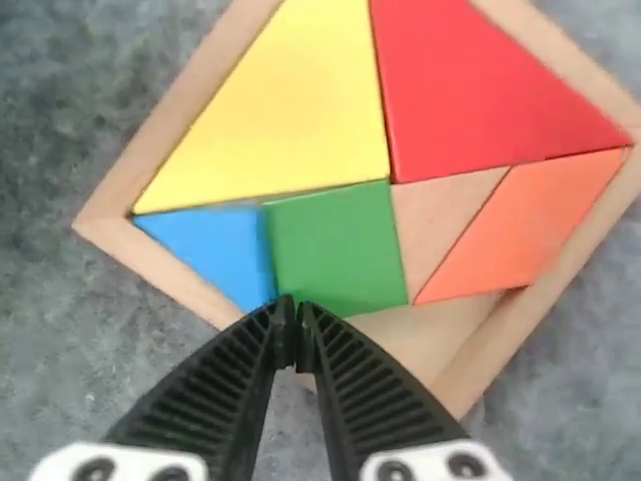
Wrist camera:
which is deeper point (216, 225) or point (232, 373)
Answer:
Point (216, 225).
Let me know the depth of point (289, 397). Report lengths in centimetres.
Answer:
14.3cm.
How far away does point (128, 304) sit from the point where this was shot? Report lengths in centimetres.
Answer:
13.6cm.
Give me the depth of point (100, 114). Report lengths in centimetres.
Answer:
13.0cm.
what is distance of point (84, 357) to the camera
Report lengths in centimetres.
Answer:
13.7cm.
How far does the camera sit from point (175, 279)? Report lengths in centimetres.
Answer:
12.8cm.
